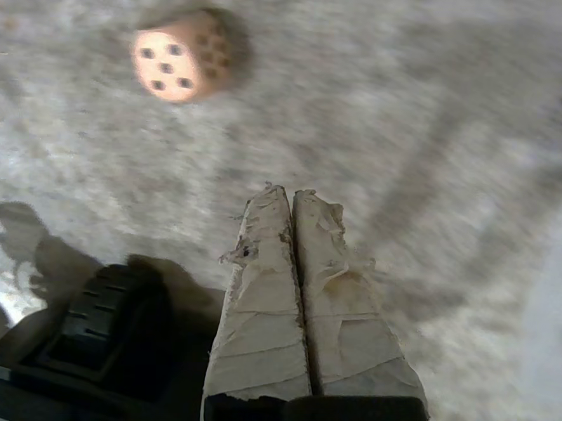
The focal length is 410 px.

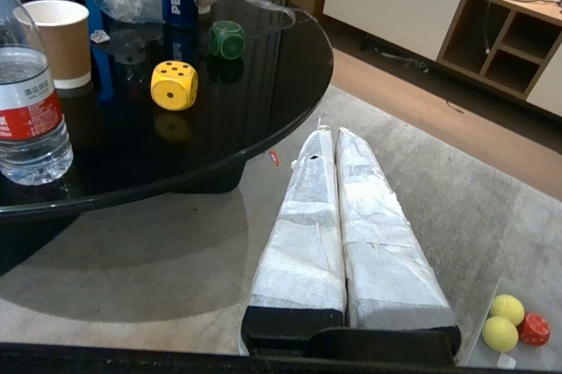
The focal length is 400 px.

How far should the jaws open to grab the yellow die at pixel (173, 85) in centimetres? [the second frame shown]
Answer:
About 5.8 centimetres
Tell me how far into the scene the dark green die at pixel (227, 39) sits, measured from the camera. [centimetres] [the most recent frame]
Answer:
About 63.0 centimetres
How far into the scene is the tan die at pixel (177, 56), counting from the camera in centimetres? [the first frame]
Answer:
About 26.6 centimetres
